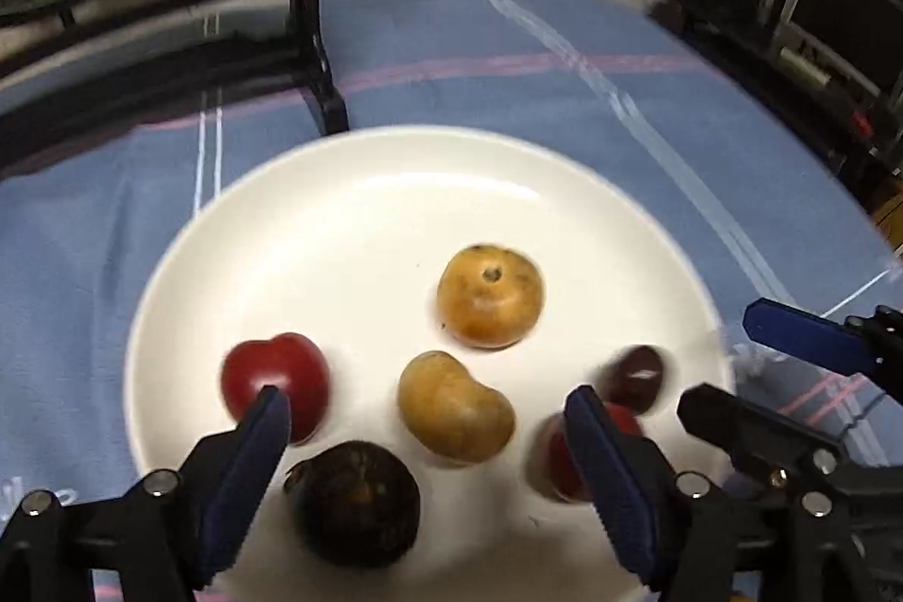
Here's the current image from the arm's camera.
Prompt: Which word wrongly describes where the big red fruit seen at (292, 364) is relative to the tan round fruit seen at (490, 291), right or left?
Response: right

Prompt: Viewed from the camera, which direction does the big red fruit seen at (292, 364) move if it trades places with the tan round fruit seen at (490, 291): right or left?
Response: right

